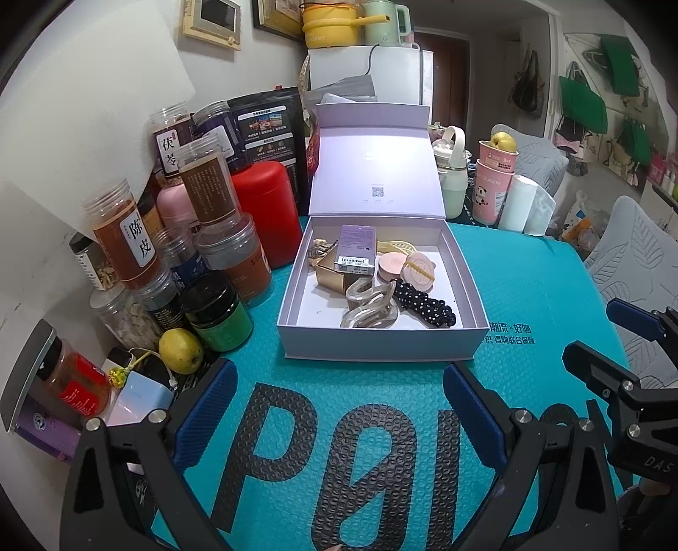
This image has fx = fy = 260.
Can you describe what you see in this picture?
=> An open lavender box holding hair accessories and other small items sits on a table, with jars crowded on the left and a kettle, pink containers and chairs farther back.
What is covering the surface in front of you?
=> A teal, textured cover with black lettering.
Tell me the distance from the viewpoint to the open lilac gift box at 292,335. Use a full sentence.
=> The open lilac gift box at 292,335 appears at a camera distance of 258 mm.
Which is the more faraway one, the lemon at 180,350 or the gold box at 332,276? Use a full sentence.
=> When the lemon at 180,350 and the gold box at 332,276 are compared by camera distance, the farther is the gold box.
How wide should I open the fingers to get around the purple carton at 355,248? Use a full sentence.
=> A gripper closing on the purple carton at 355,248 needs an opening of about 51 mm.
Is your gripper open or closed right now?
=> It's open.
